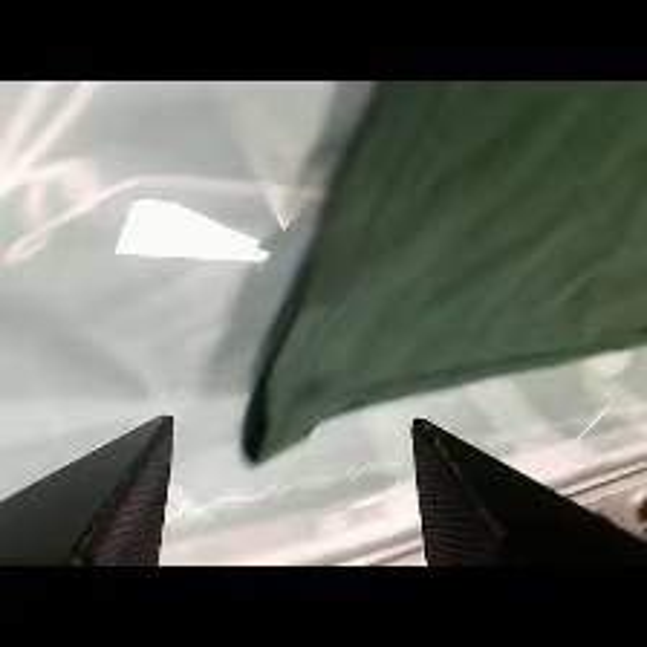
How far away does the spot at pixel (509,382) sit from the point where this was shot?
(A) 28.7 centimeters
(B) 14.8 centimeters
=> A
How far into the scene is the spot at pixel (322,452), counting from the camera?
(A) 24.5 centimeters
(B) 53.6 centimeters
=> A
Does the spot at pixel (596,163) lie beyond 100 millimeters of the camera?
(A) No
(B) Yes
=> B
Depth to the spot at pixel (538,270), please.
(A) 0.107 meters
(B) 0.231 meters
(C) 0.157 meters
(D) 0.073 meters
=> B
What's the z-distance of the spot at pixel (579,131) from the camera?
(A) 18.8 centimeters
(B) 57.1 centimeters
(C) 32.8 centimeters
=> A
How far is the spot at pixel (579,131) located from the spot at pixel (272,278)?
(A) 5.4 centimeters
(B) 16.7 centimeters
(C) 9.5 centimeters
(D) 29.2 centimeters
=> C
